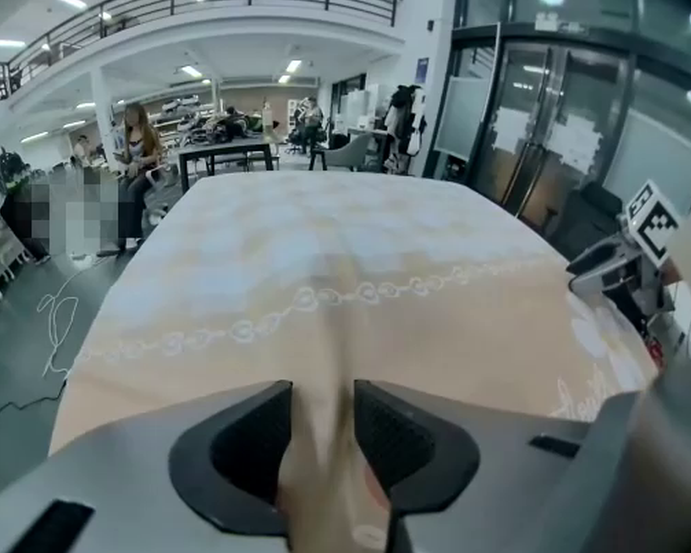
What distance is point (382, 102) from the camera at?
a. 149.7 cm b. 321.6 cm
b. 321.6 cm
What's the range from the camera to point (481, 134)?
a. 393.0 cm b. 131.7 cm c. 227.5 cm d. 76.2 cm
c. 227.5 cm
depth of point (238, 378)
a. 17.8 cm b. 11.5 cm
b. 11.5 cm
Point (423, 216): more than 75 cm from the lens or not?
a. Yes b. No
b. No
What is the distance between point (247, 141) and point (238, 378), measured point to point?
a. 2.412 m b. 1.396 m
b. 1.396 m
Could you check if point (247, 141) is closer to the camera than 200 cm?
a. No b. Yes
b. Yes
